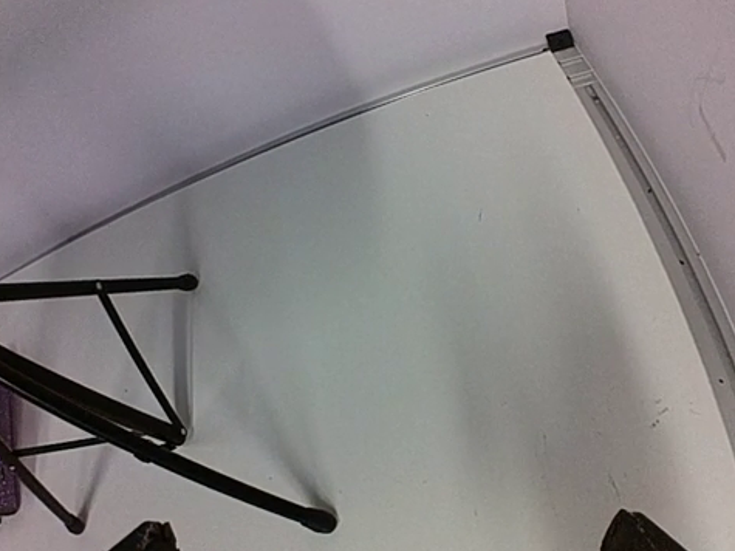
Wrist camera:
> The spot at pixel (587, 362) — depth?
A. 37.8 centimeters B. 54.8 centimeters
A.
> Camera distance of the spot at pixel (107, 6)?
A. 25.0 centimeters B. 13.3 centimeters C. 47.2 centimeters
C.
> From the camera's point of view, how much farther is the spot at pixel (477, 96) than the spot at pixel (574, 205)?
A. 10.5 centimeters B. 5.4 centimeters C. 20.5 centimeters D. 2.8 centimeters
A.
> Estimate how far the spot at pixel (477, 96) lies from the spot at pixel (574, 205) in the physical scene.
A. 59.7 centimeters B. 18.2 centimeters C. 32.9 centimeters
B.
